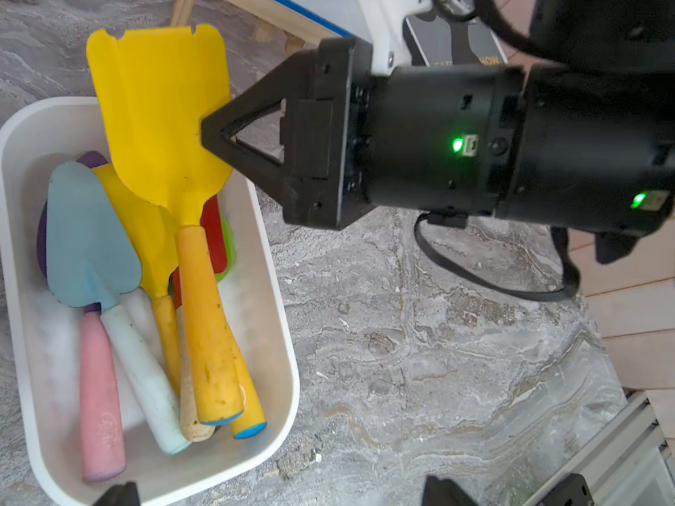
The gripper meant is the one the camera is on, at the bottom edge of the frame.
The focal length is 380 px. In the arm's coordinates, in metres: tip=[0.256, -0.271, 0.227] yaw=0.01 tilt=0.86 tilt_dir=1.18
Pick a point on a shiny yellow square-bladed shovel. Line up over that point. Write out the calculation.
Shiny yellow square-bladed shovel: at (158, 125)
Spot straight below the gripper: (168, 441)
Offset right in the image: about -0.033 m
Offset up in the image: about 0.148 m
Image right, in the arm's axes = (cos(yaw), sin(yaw)) = (cos(0.01), sin(0.01)) = (1.000, 0.010)
Image up, in the arm's axes = (-sin(yaw), cos(yaw)) = (-0.010, 1.000)
Move = offset right * image right + offset up * image up = -0.033 * (1.000, 0.010) + 0.148 * (-0.010, 1.000) = (-0.034, 0.148) m
Goal = tip + move = (0.256, -0.271) + (-0.034, 0.148) = (0.222, -0.123) m
Distance to move = sqrt((-0.034)^2 + 0.148^2) = 0.152 m
Lined up already (within 0.02 m)? 0.152 >= 0.02, so no
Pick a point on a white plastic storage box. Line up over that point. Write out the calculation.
White plastic storage box: at (13, 261)
Spot straight below the gripper: (168, 441)
Offset right in the image: about -0.096 m
Offset up in the image: about 0.094 m
Image right, in the arm's axes = (cos(yaw), sin(yaw)) = (cos(0.01), sin(0.01)) = (1.000, 0.010)
Image up, in the arm's axes = (-sin(yaw), cos(yaw)) = (-0.010, 1.000)
Move = offset right * image right + offset up * image up = -0.096 * (1.000, 0.010) + 0.094 * (-0.010, 1.000) = (-0.097, 0.093) m
Goal = tip + move = (0.256, -0.271) + (-0.097, 0.093) = (0.159, -0.178) m
Distance to move = sqrt((-0.097)^2 + 0.093^2) = 0.134 m
Lined up already (within 0.02 m)? 0.134 >= 0.02, so no
